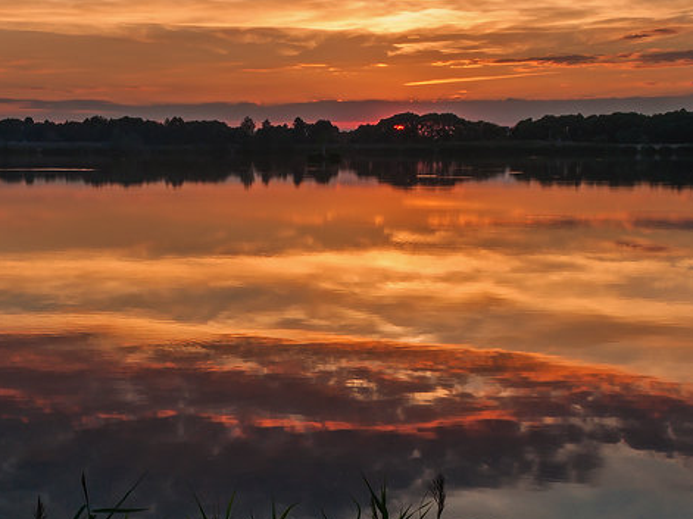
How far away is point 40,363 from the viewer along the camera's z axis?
64.0ft

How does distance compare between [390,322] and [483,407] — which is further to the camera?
[390,322]

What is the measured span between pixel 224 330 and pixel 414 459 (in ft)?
30.7

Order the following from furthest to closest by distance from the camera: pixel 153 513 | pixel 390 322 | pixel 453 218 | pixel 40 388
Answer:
pixel 453 218, pixel 390 322, pixel 40 388, pixel 153 513

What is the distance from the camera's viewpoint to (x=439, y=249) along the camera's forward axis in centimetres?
4036

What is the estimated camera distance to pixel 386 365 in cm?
2057

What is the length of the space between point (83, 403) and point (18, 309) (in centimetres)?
946

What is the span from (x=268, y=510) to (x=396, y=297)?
16271 mm

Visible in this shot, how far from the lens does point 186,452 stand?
14.6m

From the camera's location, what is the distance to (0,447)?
14.4m

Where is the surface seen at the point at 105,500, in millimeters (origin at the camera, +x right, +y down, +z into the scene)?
(-2991, 3008, 12539)

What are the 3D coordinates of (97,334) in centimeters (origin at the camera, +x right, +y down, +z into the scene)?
(-555, 170, 2254)

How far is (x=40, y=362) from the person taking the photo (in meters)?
19.6

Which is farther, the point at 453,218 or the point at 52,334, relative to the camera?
the point at 453,218

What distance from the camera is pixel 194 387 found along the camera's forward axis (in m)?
18.2

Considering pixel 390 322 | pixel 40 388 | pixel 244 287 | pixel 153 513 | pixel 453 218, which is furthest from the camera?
pixel 453 218

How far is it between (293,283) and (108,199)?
3975 centimetres

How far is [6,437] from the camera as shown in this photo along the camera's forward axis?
14.9 meters

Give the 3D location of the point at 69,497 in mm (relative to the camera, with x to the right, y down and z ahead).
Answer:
(-3466, 3008, 12616)

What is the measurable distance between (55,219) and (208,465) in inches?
1542

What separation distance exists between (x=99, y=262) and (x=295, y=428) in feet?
66.0

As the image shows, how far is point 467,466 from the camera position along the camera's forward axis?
14724 millimetres
